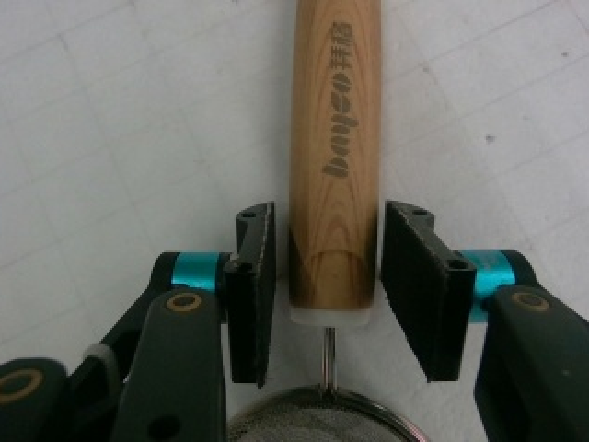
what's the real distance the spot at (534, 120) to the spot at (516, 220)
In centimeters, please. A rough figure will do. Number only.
3
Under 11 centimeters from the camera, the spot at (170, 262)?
Yep
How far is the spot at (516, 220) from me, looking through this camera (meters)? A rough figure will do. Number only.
0.11
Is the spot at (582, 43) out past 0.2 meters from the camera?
Nope
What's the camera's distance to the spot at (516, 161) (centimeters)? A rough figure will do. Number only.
12
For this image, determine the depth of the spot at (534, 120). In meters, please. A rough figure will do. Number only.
0.12
